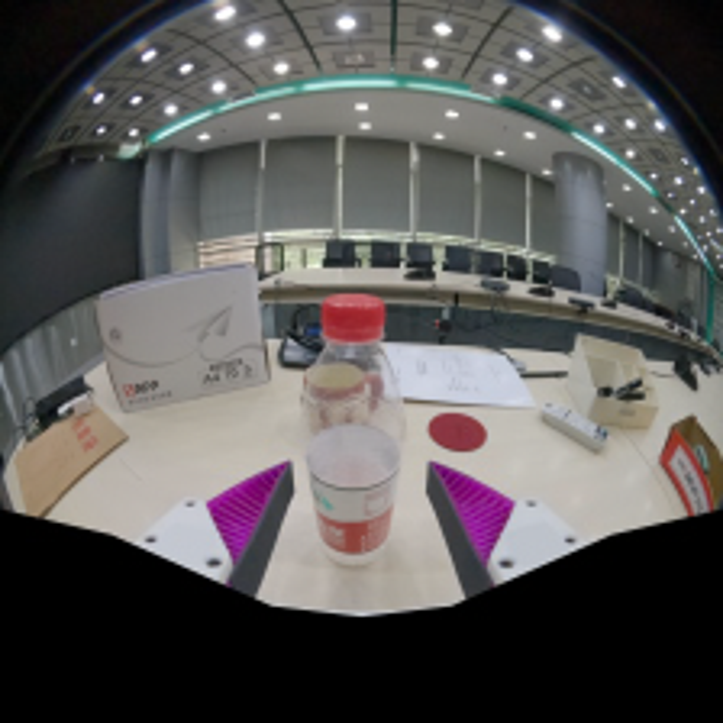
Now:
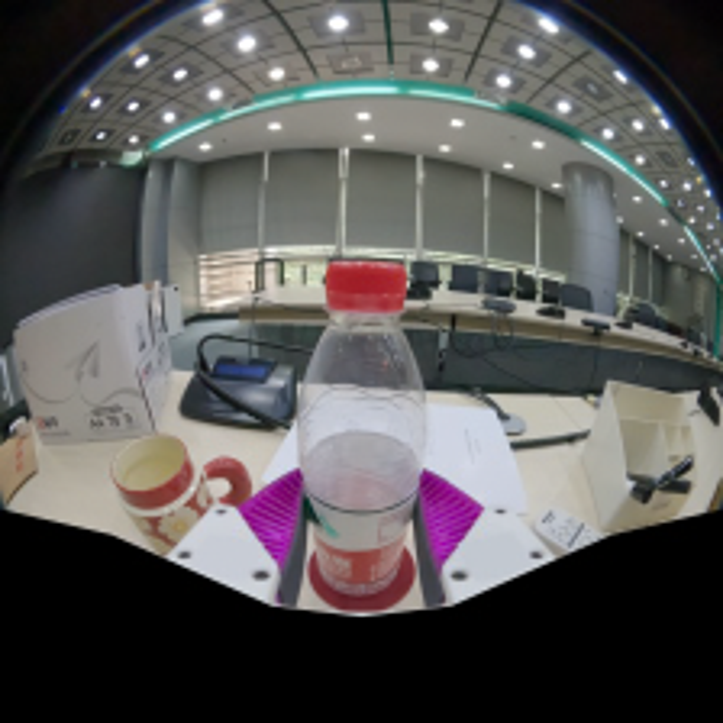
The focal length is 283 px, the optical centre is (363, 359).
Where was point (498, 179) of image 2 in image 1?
[490, 165]
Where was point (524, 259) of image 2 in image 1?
[514, 241]
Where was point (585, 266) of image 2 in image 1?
[574, 249]
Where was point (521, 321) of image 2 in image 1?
[514, 299]
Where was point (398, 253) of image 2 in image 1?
[393, 235]
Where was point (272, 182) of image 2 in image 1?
[269, 169]
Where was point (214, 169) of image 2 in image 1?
[211, 158]
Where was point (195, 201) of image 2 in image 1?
[193, 190]
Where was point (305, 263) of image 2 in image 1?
[304, 246]
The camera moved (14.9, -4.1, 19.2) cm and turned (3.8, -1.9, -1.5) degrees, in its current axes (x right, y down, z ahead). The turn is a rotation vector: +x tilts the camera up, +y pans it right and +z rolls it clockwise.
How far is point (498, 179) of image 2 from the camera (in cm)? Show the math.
Match in image 1: (490, 165)
Lens distortion: too large to triangulate
Depth ≈ 417.3 cm
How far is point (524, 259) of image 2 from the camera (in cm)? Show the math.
Match in image 1: (514, 241)
Lens distortion: too large to triangulate
Depth ≈ 480.2 cm
